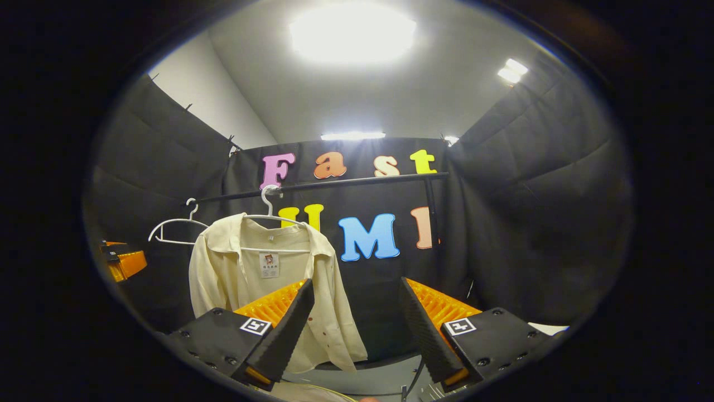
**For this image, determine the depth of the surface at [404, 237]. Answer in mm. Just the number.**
1012

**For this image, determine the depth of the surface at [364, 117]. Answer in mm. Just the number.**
2725

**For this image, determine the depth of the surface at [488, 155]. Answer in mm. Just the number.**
761

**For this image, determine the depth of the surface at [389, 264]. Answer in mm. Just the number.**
955

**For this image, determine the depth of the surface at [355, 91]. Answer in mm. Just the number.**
2148

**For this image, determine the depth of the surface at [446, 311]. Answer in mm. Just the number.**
83

